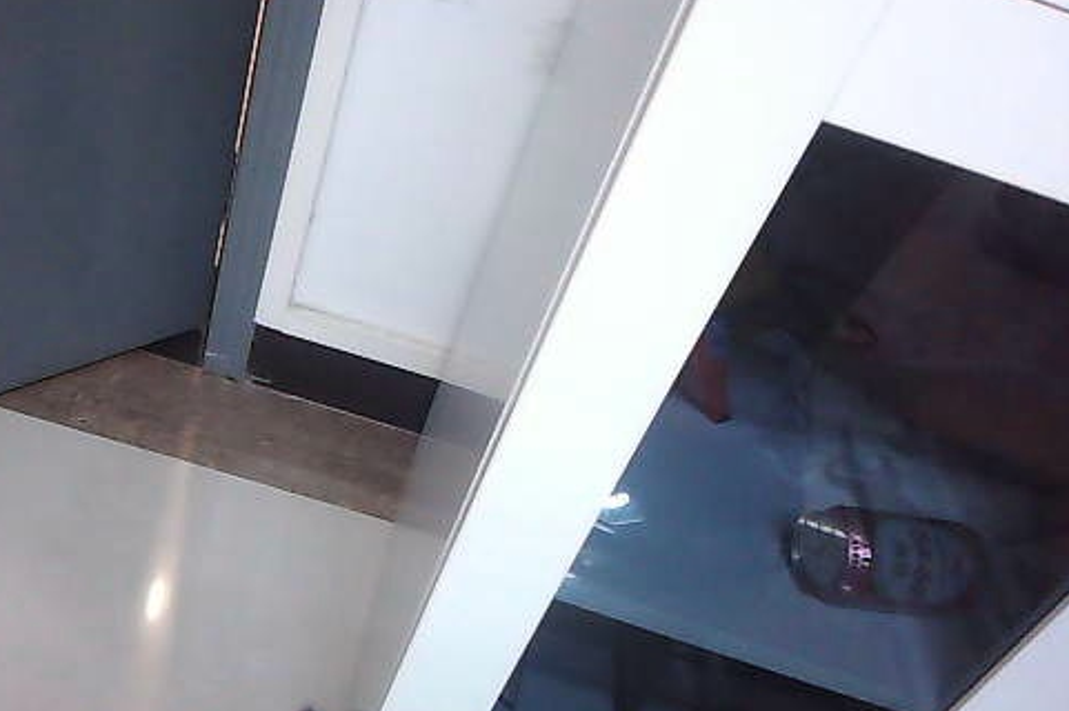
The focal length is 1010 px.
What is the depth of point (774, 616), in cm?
65.4
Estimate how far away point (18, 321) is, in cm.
117.4
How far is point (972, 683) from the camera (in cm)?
61.7
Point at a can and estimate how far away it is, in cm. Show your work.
Position in the image: (887, 561)
Edges: (880, 612), (891, 512)
Apparent size = sqrt((891 - 880)^2 + (612 - 512)^2) = 101 px
True size ≈ 6.8 cm
Depth = focal length * true size / apparent size = 1010 * 6.8 / 101 = 68.0 cm
